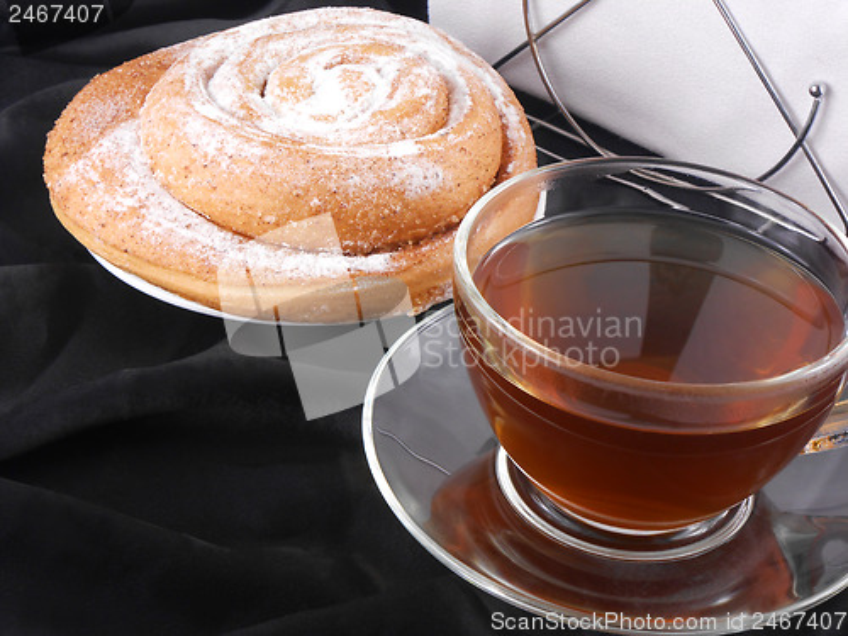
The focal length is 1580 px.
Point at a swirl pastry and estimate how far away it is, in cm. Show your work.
Location: (289, 165)
Opposite edges: (48, 185), (530, 141)
Apparent size = sqrt((530 - 48)^2 + (185 - 141)^2) = 484 px
Real size ≈ 13.5 cm
Depth = focal length * real size / apparent size = 1580 * 13.5 / 484 = 44.1 cm
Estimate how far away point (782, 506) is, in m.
0.36
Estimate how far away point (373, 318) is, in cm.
42.6
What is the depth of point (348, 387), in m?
0.42
